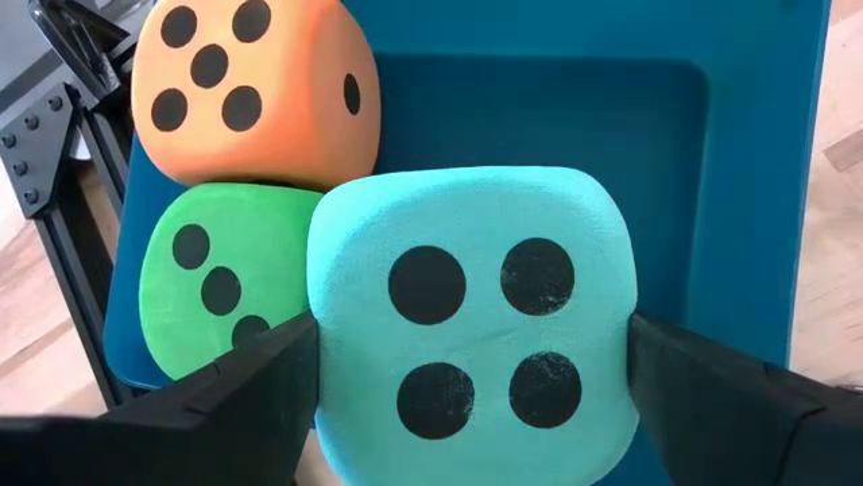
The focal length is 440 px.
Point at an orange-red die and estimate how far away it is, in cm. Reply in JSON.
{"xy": [256, 92], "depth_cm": 15.4}
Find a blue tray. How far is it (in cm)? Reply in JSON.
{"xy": [649, 92], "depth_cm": 20.2}
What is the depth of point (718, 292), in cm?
17.4
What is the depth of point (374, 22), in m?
0.209
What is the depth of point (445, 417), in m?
0.096
